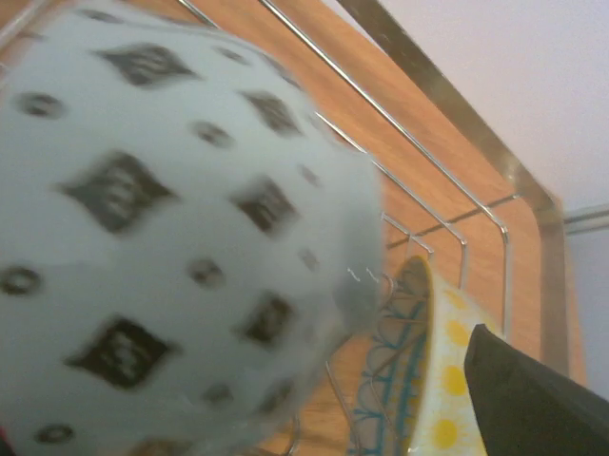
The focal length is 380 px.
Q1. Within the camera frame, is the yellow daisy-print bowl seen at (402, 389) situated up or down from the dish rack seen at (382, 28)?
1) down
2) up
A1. 1) down

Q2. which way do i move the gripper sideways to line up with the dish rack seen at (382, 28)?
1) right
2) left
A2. 1) right

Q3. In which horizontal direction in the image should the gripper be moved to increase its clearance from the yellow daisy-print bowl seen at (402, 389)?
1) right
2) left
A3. 2) left

